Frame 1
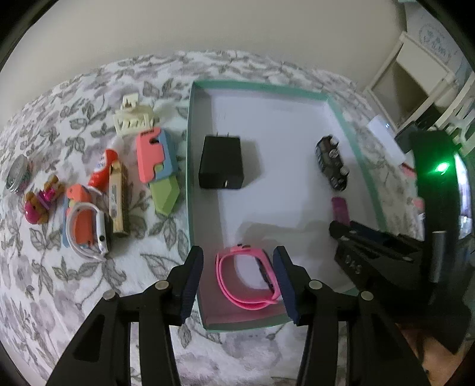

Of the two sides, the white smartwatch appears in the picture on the left.
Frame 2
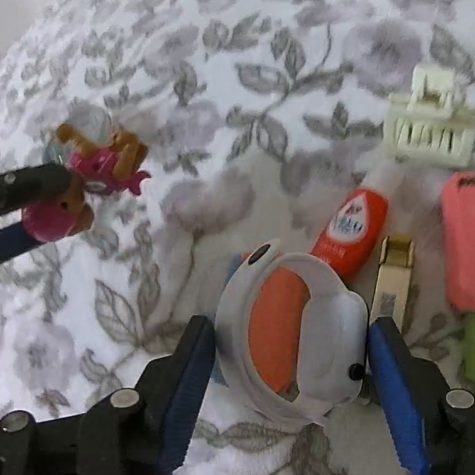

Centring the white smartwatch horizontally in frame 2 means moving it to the left.
